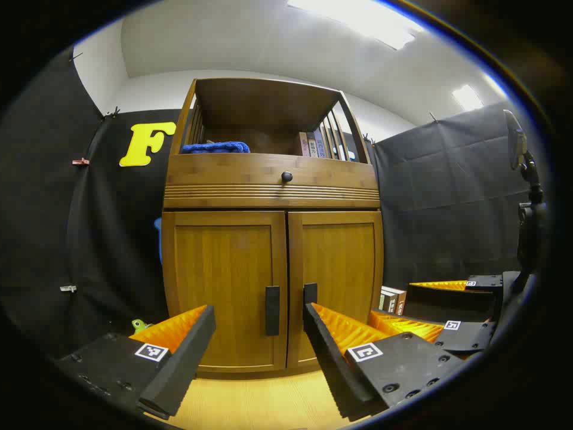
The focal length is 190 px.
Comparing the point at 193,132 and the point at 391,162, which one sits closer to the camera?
the point at 193,132

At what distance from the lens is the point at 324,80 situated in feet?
5.81

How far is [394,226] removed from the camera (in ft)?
3.94

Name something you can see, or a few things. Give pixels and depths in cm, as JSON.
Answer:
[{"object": "blue cloth", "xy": [215, 147], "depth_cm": 46.7}, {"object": "wooden shoe cabinet", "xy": [271, 251], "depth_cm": 41.4}, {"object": "round knob", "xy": [286, 177], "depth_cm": 43.6}, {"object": "dark vertical handle", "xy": [273, 310], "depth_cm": 36.2}, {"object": "matching handle", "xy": [309, 294], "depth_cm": 38.8}]

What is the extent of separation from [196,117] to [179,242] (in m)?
0.57

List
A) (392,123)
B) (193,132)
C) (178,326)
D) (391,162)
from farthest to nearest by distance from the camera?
(392,123) > (391,162) > (193,132) > (178,326)

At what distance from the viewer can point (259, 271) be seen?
0.40 m

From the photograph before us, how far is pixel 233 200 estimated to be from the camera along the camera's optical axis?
409 millimetres

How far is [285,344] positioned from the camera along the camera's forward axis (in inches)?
15.14

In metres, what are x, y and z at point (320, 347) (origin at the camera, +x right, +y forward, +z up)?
(0.025, 0.090, -0.091)

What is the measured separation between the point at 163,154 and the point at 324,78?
84.28 inches

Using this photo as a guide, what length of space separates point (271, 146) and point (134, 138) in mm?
763

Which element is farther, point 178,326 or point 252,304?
point 252,304

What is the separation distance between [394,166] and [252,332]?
1.44m

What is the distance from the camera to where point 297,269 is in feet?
1.38

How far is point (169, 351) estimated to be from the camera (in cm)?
5.7

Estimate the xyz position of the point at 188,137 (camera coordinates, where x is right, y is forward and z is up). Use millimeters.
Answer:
(-312, 518, 295)

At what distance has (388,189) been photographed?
127.9 cm
